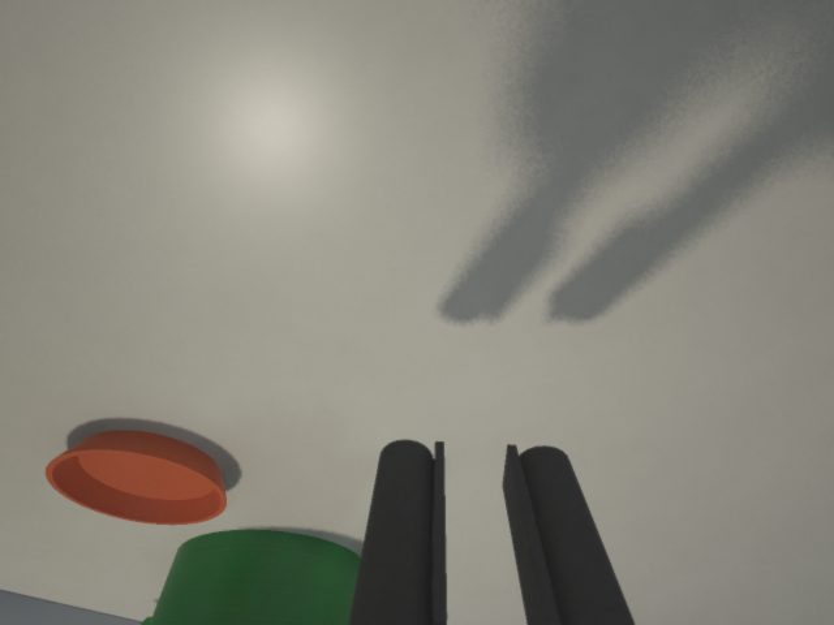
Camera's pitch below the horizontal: 47 degrees
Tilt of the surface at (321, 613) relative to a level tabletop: 90 degrees
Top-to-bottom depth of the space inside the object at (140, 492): 0.8 centimeters
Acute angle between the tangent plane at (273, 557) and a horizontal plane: 90 degrees
